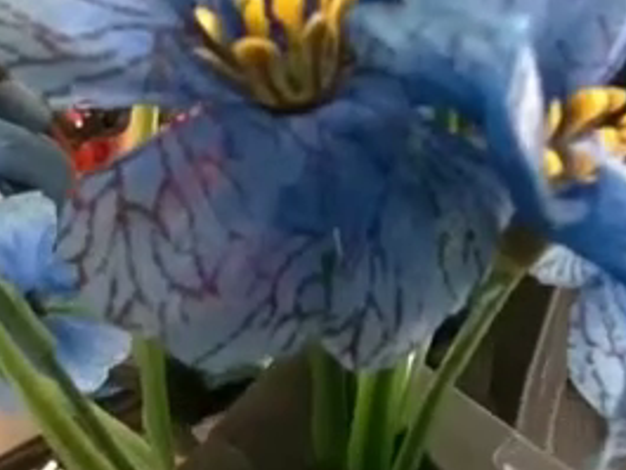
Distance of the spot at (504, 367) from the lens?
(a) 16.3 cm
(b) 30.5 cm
a
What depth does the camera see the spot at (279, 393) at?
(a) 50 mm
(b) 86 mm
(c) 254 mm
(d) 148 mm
b
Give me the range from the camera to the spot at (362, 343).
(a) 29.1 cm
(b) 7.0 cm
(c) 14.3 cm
b
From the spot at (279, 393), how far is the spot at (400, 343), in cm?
2.2 cm
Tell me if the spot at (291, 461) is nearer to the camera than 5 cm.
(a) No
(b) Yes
a
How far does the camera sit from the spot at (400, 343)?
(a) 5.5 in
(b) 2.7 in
b
